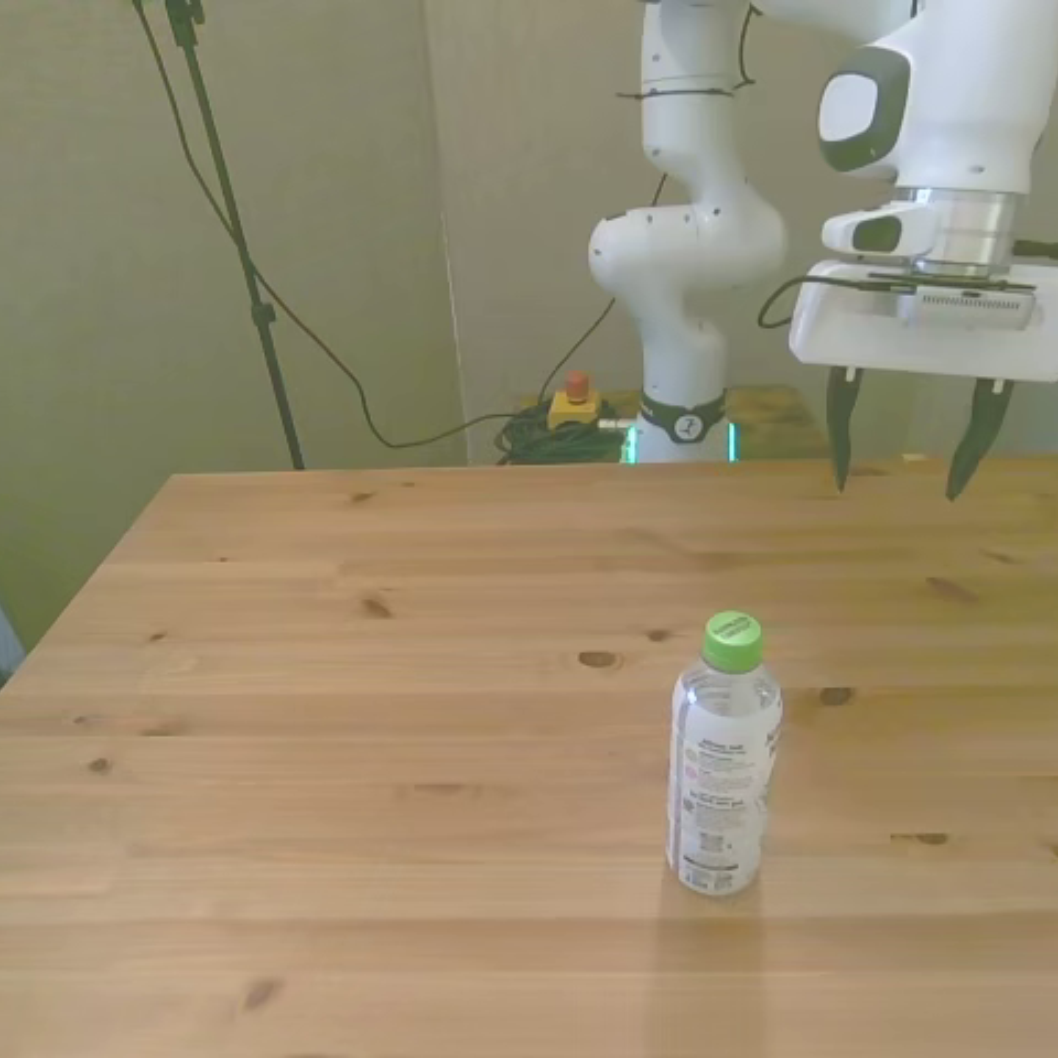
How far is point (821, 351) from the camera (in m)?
0.634
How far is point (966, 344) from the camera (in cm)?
61.9
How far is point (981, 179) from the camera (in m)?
0.557
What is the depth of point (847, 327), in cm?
62.5
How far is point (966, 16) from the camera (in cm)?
53.5
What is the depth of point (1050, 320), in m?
0.606
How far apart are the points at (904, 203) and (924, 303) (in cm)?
7.1
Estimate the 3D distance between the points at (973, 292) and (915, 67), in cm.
15.5
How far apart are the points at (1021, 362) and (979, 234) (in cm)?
10.6
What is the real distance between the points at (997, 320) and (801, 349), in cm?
13.6
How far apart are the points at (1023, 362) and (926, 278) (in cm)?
9.8
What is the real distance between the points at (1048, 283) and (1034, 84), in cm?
13.0
